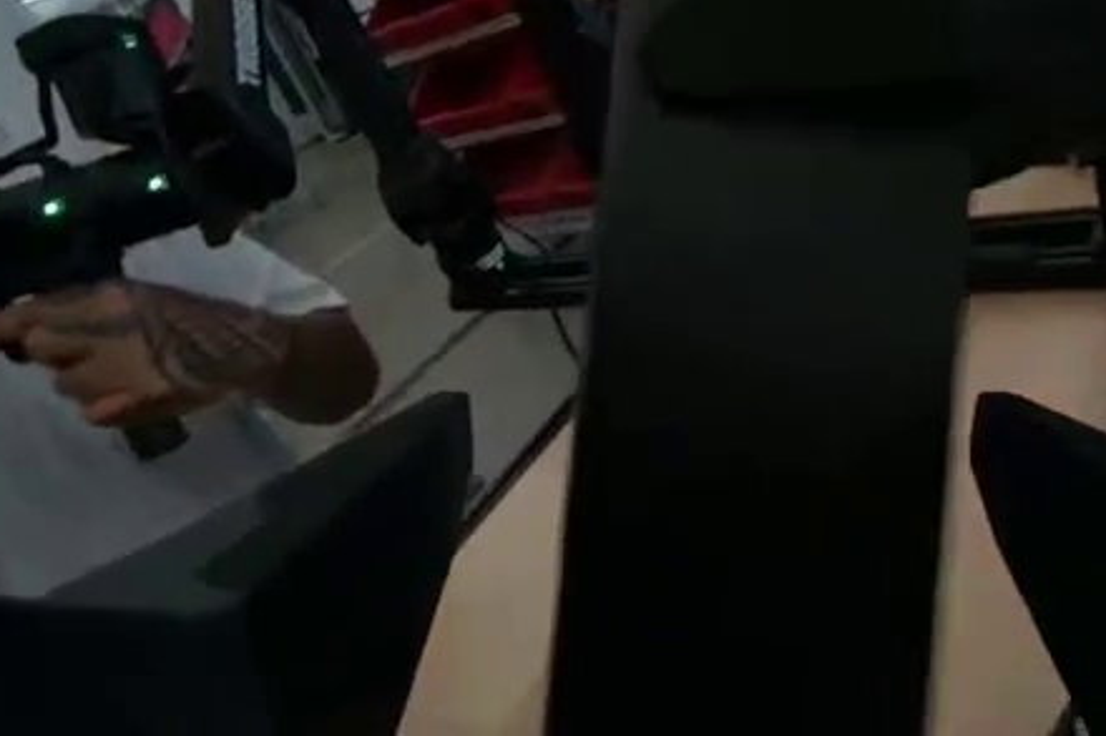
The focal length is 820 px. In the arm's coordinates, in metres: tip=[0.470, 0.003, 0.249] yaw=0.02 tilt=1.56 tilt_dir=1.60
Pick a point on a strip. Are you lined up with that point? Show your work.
Strip: pixel (752, 335)
Spot straight below the gripper: (735, 426)
Error right in the image ≈ 0.006 m
Error up in the image ≈ -0.001 m
Image right, in the arm's axes = (cos(yaw), sin(yaw)) = (cos(0.02), sin(0.02)) = (1.000, 0.020)
Image up, in the arm's axes = (-sin(yaw), cos(yaw)) = (-0.020, 1.000)
Move = error right × image right + error up × image up = 0.006 × (1.000, 0.020) + (-0.001) × (-0.020, 1.000) = (0.006, -0.001) m
Goal = tip + move = (0.470, 0.003) + (0.006, -0.001) = (0.476, 0.002) m
Length of the move = √(0.006² + (-0.001)²) = 0.006 m
Lined up (within 0.02 m)? 0.006 < 0.02, so yes
